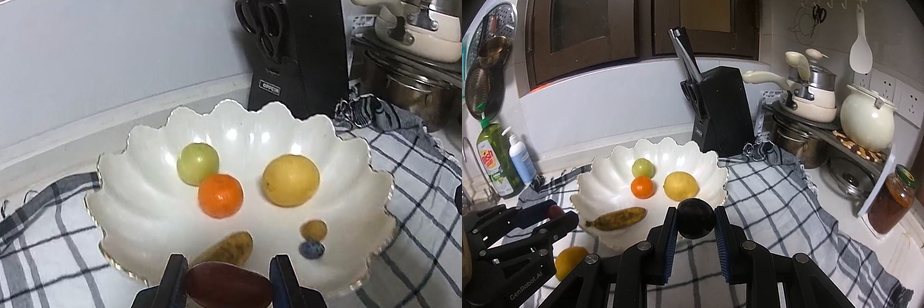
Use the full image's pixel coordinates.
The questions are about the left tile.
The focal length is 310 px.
In this image, the depth of the spotted banana at (229, 247) is roughly 10.0 inches.
From the yellow lemon at (290, 180) to the dark red oblong fruit at (229, 288) it is 8.3 inches.
To grasp the yellow lemon at (290, 180), the gripper must open about 2.4 inches.
Out of the yellow lemon at (290, 180) and the dark red oblong fruit at (229, 288), the one further from the camera is the yellow lemon.
